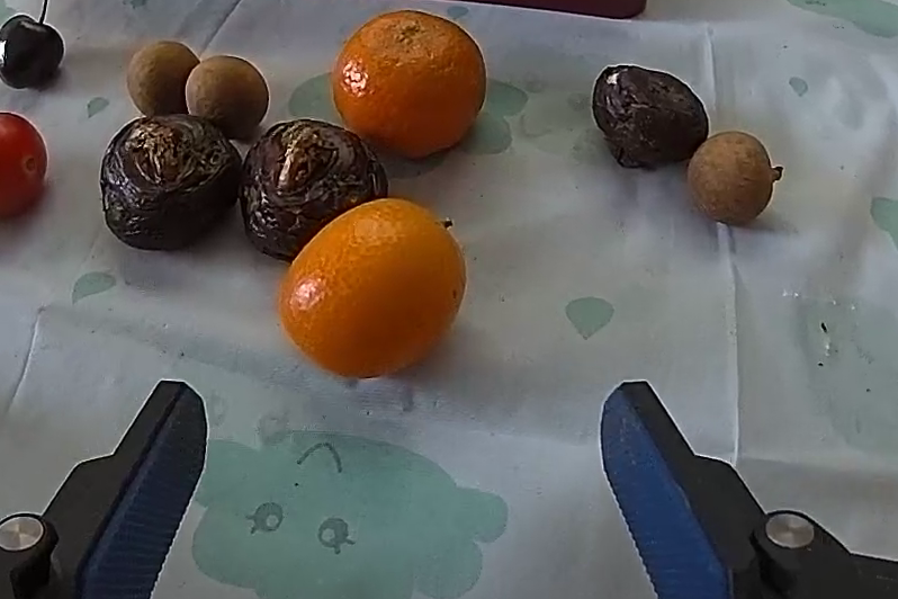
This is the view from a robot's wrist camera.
<question>Two claims: the dark cherry @ <28, 48> is to the left of the big mandarin @ <373, 293>, or the dark cherry @ <28, 48> is to the right of the big mandarin @ <373, 293>, from the camera's view. Which direction appears in the true claim: right or left?</question>
<answer>Left.</answer>
<question>An arrow drawn on the photo from the dark cherry @ <28, 48> to the big mandarin @ <373, 293> points which way horizontally, left or right?</question>
<answer>Right.</answer>
<question>Suppose the dark cherry @ <28, 48> and the big mandarin @ <373, 293> traded spots. Would the dark cherry @ <28, 48> then be farther from the camera than the big mandarin @ <373, 293>?</question>
<answer>No.</answer>
